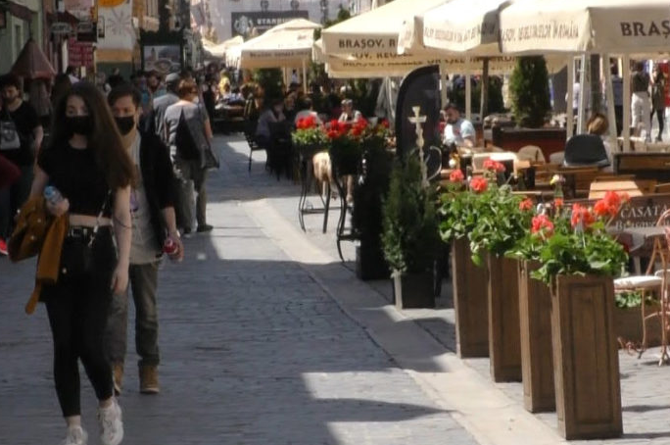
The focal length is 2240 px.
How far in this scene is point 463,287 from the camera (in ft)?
43.7

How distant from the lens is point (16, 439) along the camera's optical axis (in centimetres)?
1046

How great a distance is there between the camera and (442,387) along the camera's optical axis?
12371 mm

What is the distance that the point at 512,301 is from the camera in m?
12.1

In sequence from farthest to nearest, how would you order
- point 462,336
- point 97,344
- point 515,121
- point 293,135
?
1. point 515,121
2. point 293,135
3. point 462,336
4. point 97,344

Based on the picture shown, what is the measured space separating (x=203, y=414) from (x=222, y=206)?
19936 mm

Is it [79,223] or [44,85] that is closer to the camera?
[79,223]

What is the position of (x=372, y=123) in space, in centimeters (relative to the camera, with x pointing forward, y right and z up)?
(2837, 48, 126)

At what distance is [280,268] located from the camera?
20.6 metres

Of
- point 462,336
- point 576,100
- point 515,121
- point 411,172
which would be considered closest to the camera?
point 462,336

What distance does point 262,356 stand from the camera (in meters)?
13.9

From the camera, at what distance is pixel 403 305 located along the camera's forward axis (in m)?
16.5

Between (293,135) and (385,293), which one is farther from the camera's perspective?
(293,135)

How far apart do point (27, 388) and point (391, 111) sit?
2593 cm

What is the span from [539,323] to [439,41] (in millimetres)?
9492

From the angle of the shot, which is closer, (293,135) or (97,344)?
(97,344)

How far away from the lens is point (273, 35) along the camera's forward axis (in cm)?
5224

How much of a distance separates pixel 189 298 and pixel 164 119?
6.53 m

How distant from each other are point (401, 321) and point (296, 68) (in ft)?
155

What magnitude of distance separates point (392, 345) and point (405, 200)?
2188mm

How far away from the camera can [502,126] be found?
108 feet

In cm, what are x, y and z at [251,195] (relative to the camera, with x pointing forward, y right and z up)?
(3389, -127, 41)

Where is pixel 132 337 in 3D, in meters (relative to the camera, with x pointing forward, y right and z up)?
(14.79, -1.33, -0.76)
